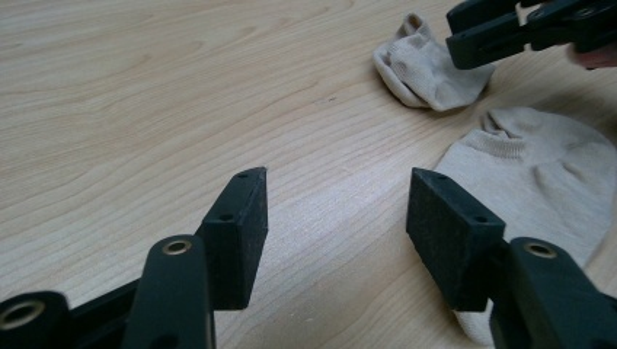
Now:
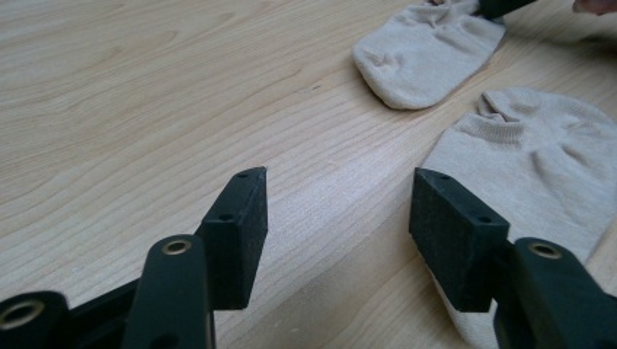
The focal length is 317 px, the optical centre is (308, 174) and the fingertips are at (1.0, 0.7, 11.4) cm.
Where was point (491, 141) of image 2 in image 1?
[495, 156]
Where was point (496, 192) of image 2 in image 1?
[499, 203]
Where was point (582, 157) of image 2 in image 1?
[580, 174]
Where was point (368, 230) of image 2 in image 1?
[379, 232]
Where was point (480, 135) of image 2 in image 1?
[485, 150]
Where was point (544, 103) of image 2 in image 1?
[546, 123]
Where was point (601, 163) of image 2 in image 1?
[598, 180]
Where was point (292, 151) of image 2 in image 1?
[309, 156]
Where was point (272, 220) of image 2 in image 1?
[290, 219]
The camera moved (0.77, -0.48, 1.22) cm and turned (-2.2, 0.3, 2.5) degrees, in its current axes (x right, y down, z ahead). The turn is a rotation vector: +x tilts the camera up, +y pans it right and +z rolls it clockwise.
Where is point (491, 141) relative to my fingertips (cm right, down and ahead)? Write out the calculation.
In image 1: (495, 156)
Lens distortion: small
With the camera's turn undone = (495, 156) rotated by (2.2, -0.3, -2.5) degrees = (492, 136)
Disparity in y = 136 − 141 = -5 px, too small to triangulate
Estimated depth ≈ 18.1 cm
Right of the camera = (x − centre x) × depth / focal length = (491 − 308) × 18.1 / 317 = 10.4 cm
Down from the camera = (y − centre y) × depth / focal length = (141 − 174) × 18.1 / 317 = -1.9 cm
From the fingertips = (right, down, depth) − fingertips = (10.4, -1.9, 18.1) − (1.0, 0.7, 11.4) = (9.4, -2.6, 6.7) cm
Between the fingers? no
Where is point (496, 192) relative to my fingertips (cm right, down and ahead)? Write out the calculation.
In image 1: (499, 203)
Lens distortion: small
With the camera's turn undone = (499, 203) rotated by (2.2, -0.3, -2.5) degrees = (497, 182)
Disparity in y = 182 − 192 = -10 px
Pixels from centre = 182 − 174 = 8 px
Depth = (focal length × move down − pixels from centre × move ahead) / disparity = (317 × (-0.48) − 8 × 1.22) / (-10) = (-152.16 − 9.76) / (-10) = -161.92 / (-10) = 16.2 cm
Right of the camera = (x − centre x) × depth / focal length = (496 − 308) × 16.2 / 317 = 9.6 cm
Down from the camera = (y − centre y) × depth / focal length = (192 − 174) × 16.2 / 317 = 0.9 cm
From the fingertips = (right, down, depth) − fingertips = (9.6, 0.9, 16.2) − (1.0, 0.7, 11.4) = (8.6, 0.2, 4.8) cm
Between the fingers? no
